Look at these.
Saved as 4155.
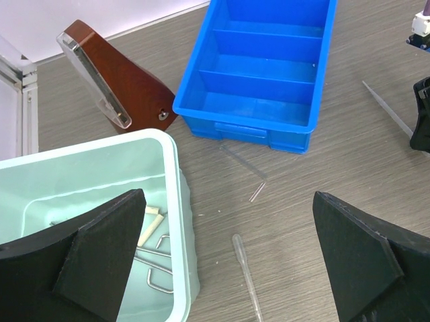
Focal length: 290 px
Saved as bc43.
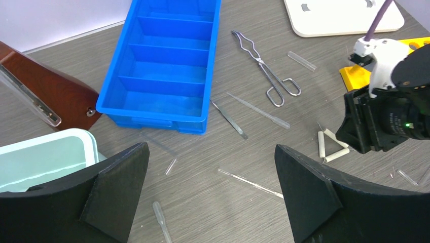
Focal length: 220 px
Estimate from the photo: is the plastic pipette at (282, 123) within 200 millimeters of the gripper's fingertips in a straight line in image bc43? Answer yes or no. no
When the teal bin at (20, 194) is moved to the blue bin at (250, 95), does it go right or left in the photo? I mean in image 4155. right
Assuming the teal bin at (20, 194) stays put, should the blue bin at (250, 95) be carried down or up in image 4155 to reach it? down
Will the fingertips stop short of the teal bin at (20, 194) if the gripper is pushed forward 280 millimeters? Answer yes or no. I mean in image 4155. no
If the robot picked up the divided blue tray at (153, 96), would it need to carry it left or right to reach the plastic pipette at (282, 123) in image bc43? right
